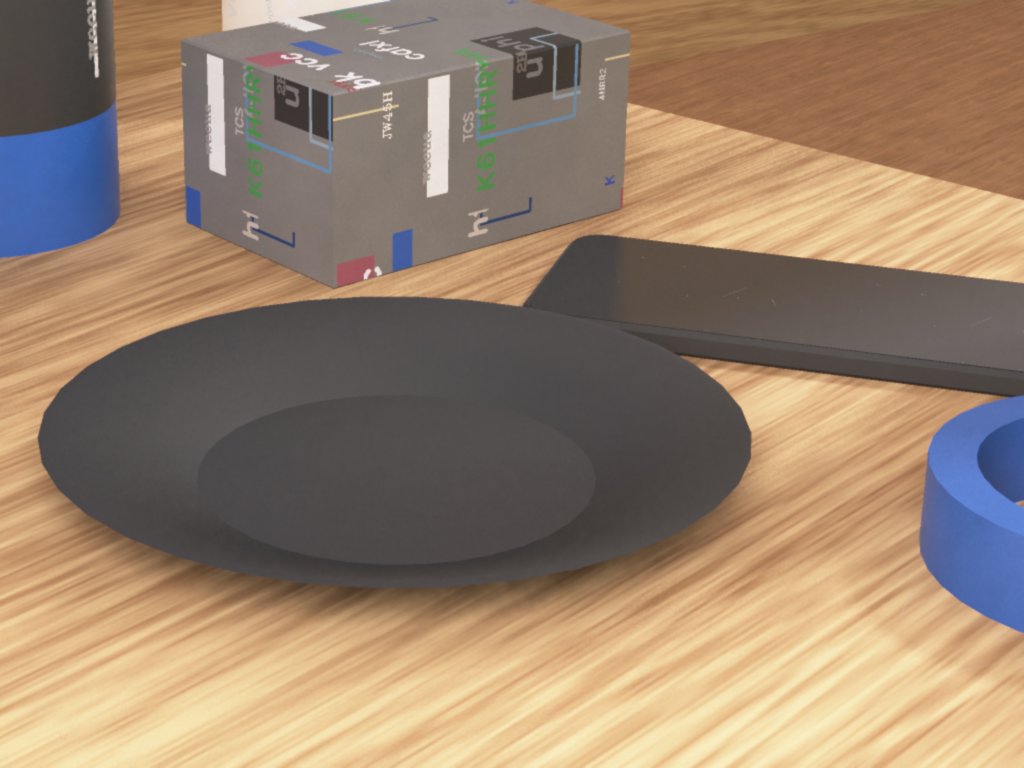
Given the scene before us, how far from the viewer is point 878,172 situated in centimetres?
87.5

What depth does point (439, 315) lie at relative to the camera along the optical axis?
2.257ft

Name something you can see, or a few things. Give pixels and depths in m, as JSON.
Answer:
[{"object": "plate", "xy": [394, 442], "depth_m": 0.636}]

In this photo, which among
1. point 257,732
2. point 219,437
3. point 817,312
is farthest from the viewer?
point 817,312

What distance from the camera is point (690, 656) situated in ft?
1.780

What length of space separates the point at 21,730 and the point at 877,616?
7.77 inches

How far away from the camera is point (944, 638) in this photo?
553mm

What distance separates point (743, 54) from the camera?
4.534 metres

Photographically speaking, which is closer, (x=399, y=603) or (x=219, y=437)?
(x=399, y=603)

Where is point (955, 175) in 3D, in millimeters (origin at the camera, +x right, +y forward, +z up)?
(714, 3881, 336)

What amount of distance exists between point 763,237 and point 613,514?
9.47 inches

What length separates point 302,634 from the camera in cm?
54.7

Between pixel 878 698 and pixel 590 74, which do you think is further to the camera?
pixel 590 74

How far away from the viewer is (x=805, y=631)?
55.5cm

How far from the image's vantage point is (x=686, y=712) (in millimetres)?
520

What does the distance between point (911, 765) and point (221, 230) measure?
0.361 metres

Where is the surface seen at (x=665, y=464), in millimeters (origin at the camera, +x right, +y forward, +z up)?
(39, 609, -20)

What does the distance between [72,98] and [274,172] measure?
6.9cm
